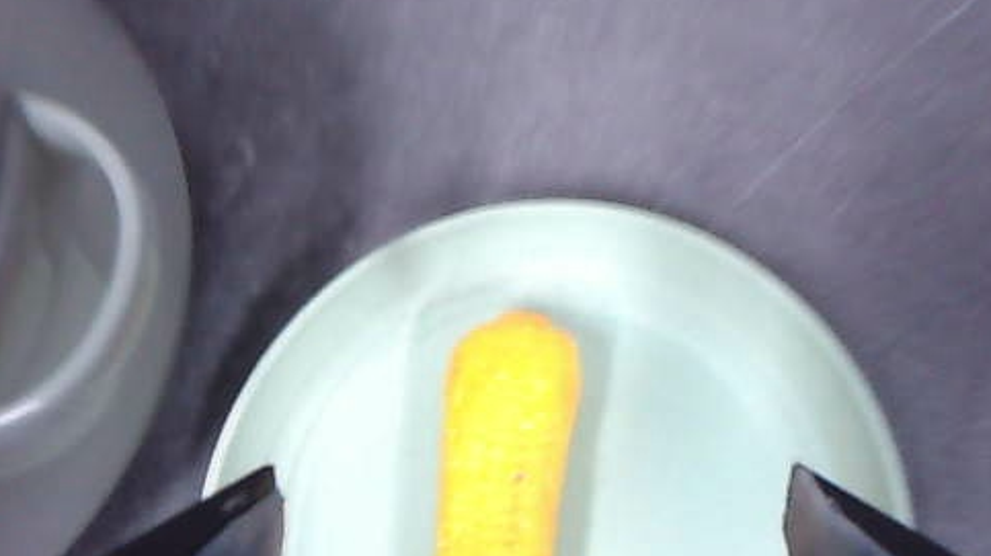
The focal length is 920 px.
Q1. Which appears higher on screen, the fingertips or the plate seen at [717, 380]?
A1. the plate seen at [717, 380]

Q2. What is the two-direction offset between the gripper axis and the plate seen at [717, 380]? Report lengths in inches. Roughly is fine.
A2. right 2 inches; down 2 inches

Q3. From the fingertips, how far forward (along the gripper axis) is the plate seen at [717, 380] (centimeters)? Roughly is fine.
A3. roughly 15 centimeters

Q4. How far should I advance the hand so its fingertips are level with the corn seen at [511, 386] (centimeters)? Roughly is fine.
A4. roughly 12 centimeters

